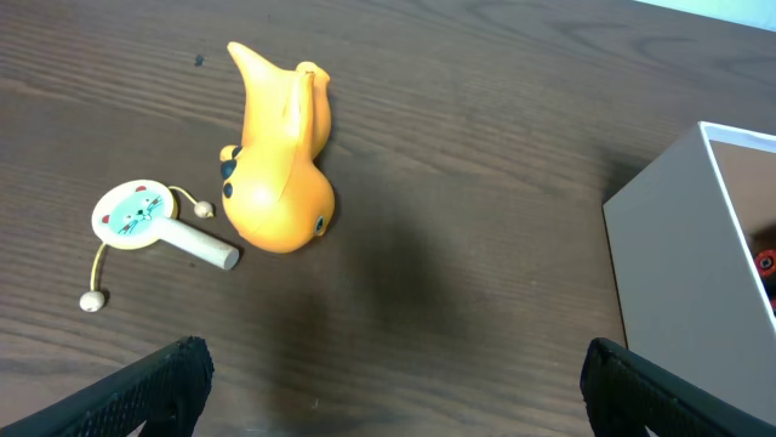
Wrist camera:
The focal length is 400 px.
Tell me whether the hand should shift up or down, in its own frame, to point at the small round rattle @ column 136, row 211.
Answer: down
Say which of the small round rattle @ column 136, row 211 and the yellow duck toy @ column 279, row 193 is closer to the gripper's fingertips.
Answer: the yellow duck toy
